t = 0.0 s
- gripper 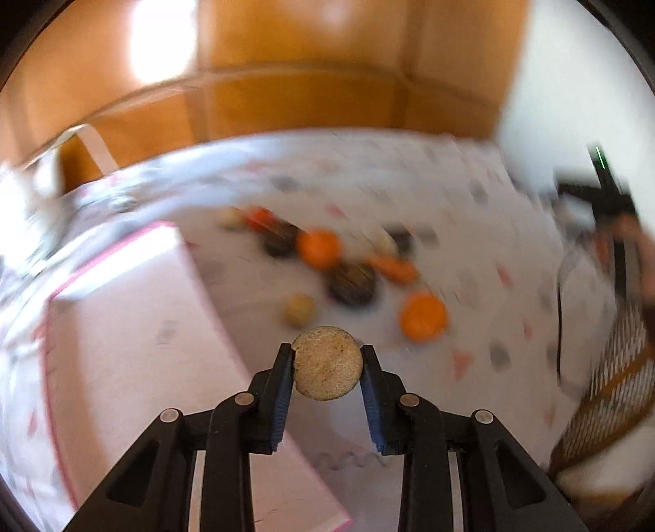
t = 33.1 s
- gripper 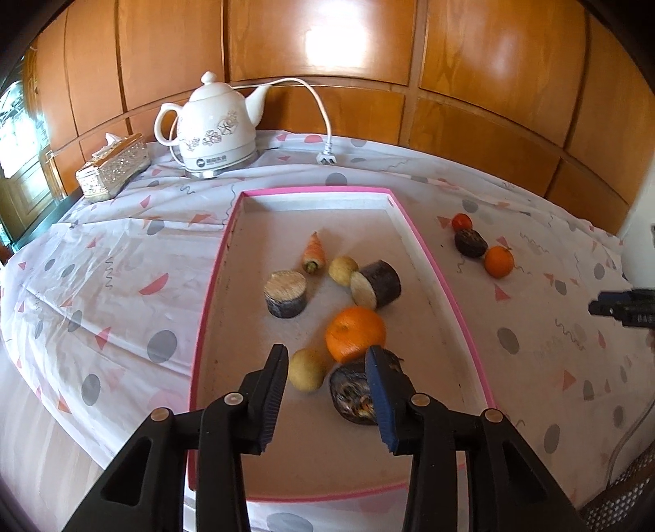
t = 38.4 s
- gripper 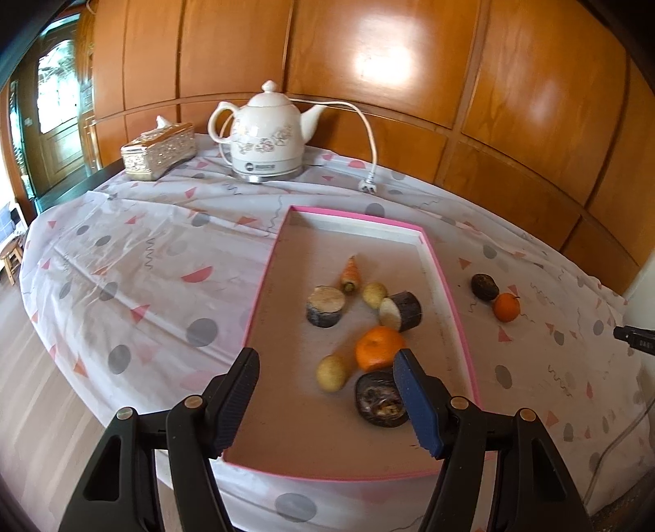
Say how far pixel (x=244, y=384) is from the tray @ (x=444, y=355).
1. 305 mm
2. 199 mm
2
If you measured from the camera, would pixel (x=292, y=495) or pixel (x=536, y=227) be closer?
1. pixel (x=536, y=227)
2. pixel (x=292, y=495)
2
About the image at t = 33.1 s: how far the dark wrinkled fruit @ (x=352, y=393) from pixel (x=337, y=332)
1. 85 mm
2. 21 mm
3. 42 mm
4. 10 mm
3
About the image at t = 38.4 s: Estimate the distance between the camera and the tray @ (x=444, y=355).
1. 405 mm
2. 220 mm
2
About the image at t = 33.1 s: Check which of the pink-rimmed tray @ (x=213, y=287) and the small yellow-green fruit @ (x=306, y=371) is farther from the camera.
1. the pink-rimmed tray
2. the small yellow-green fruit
1
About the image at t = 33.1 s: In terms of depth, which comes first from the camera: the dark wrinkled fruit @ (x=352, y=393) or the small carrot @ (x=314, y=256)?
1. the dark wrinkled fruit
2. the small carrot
1
